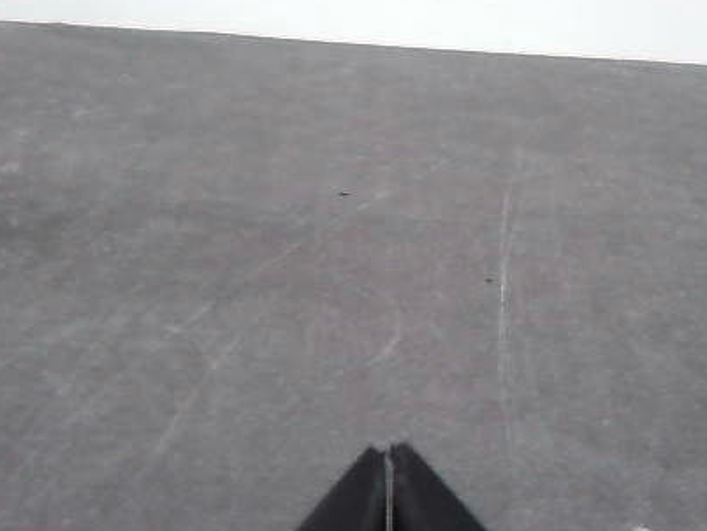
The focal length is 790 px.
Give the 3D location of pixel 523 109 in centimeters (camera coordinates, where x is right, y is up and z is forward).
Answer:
(12.7, 11.6, 59.2)

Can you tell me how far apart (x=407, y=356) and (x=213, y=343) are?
0.266 feet

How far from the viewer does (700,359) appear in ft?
1.119

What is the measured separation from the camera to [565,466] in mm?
283

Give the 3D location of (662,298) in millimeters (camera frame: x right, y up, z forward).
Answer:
(150, -16, 382)

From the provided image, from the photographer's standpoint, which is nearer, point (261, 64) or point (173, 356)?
point (173, 356)

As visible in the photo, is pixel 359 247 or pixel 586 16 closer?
pixel 359 247

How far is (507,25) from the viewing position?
27.31 inches

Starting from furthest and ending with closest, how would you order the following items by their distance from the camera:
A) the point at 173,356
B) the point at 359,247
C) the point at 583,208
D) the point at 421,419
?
the point at 583,208
the point at 359,247
the point at 173,356
the point at 421,419

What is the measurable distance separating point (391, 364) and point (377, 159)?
20.5 cm

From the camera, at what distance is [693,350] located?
0.346m

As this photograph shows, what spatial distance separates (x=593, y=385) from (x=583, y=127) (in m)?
0.294

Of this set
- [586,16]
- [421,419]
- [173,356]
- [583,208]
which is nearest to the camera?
[421,419]

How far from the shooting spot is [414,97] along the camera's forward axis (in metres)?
0.600

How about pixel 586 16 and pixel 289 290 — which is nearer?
pixel 289 290

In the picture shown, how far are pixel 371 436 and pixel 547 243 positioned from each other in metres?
0.180

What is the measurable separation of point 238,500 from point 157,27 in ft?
1.762

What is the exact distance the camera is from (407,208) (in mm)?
447

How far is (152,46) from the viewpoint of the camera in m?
0.657

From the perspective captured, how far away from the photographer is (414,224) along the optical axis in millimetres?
431

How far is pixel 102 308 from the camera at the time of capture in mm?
349

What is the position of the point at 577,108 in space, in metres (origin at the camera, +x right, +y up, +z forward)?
(0.170, 0.119, 0.599)

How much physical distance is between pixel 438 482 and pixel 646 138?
0.502m
